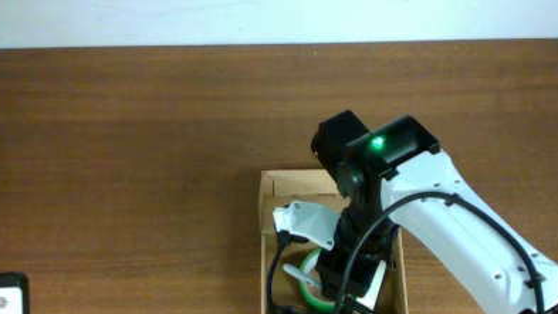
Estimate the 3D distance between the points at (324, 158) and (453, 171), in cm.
17.5
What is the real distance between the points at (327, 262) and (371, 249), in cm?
5.1
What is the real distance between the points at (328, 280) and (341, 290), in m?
0.019
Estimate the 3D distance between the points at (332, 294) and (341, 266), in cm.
9.3
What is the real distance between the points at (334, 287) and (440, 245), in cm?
27.4
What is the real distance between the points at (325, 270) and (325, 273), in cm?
0.4
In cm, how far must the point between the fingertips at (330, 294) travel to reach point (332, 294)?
1.3
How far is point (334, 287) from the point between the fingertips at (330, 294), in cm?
1.4
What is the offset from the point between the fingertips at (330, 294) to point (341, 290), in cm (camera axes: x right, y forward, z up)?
1.2, -3.0, 0.8
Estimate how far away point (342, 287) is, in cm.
78.1
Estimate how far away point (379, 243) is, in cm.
68.7
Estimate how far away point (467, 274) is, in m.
0.523
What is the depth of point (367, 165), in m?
0.575
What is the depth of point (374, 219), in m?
0.659
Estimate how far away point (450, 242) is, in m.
0.524
